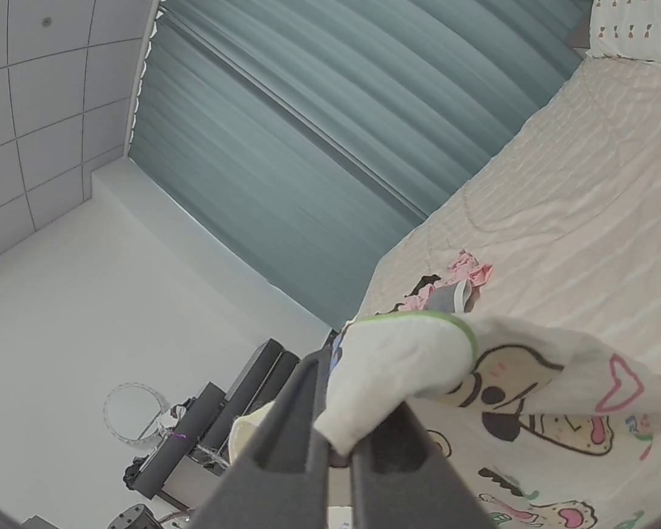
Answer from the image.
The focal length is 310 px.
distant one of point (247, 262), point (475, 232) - point (247, 262)
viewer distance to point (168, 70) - 2.0 m
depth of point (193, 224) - 3.0 m
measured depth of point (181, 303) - 2.9 m
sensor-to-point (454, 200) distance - 1.5 m
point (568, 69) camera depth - 1.2 m
